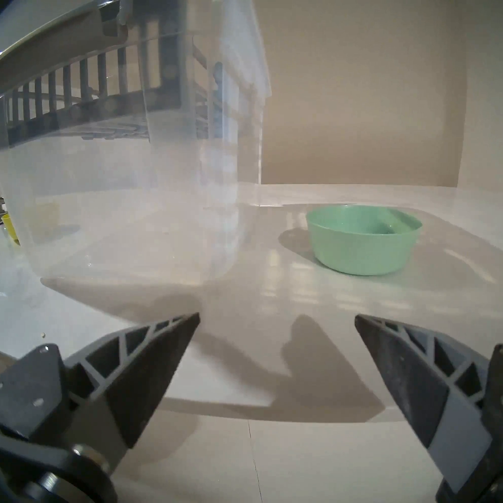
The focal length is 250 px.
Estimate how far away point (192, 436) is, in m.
0.100
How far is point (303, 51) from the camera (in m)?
0.945
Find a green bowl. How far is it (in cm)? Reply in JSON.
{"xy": [359, 240], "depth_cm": 20.6}
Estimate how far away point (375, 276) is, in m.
0.233
